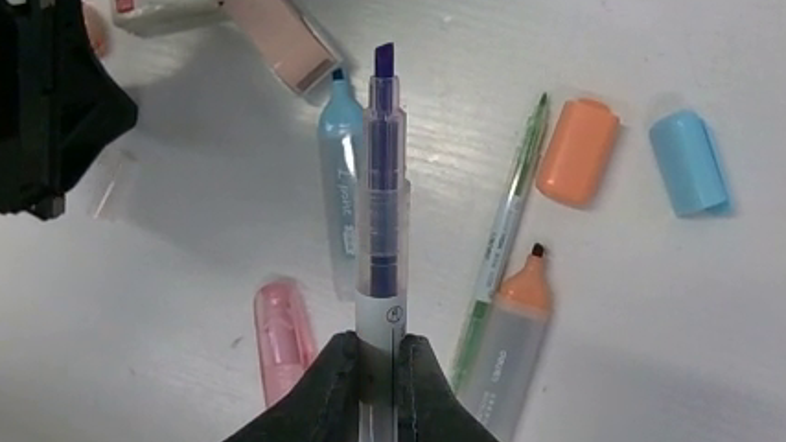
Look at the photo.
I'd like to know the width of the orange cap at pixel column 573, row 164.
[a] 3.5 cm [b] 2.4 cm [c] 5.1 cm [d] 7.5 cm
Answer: [b]
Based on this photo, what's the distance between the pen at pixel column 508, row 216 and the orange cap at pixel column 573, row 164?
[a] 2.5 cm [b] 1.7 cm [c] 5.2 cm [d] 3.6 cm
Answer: [d]
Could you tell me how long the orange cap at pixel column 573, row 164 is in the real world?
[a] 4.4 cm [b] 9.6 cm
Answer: [a]
